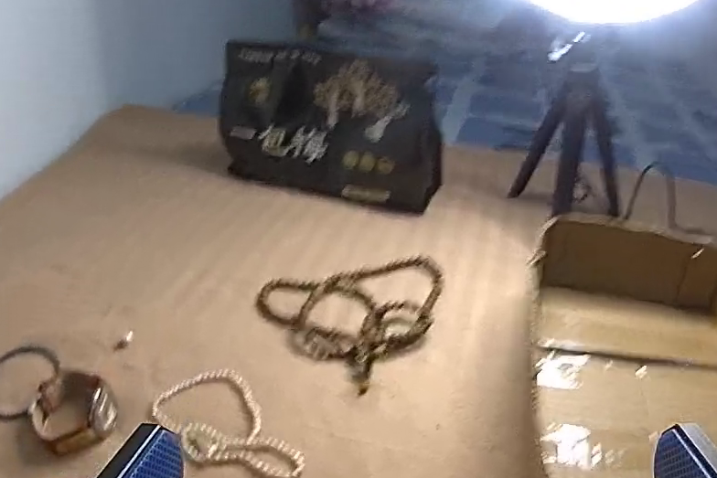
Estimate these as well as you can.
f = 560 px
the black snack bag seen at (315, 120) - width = 0.140 metres
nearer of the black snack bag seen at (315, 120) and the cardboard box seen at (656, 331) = the cardboard box
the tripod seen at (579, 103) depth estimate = 0.468 metres
